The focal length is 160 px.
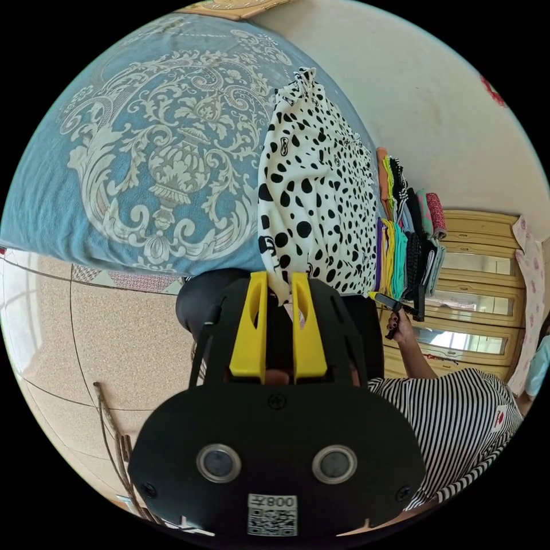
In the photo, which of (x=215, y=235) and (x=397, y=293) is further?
(x=397, y=293)

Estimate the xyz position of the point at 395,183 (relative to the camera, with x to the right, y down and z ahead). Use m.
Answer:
(0.740, -0.600, 0.740)

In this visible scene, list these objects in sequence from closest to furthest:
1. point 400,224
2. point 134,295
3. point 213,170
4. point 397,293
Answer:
point 213,170
point 134,295
point 397,293
point 400,224

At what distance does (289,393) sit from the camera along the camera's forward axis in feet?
0.161

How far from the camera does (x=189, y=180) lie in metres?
0.154

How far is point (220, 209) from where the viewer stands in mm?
185

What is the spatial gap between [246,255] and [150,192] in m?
0.145

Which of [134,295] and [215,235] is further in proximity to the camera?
[134,295]

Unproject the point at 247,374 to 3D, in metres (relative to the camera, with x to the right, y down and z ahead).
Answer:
(-0.013, 0.041, 0.061)

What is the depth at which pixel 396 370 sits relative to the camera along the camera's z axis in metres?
1.422

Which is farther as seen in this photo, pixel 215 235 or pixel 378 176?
pixel 378 176

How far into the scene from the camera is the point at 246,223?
0.210m

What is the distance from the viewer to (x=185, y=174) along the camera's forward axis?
0.149 m

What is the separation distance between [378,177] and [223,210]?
1099 millimetres

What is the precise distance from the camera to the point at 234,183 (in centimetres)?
19.6

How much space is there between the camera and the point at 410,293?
976 mm

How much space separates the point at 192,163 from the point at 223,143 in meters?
0.064

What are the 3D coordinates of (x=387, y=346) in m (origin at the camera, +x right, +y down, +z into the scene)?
(1.301, 0.811, 1.542)

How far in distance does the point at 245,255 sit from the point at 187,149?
16.6cm

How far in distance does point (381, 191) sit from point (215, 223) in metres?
1.052

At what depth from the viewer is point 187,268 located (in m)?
0.192

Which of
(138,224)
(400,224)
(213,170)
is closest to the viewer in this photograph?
(138,224)

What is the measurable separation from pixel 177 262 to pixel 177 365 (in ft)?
2.632
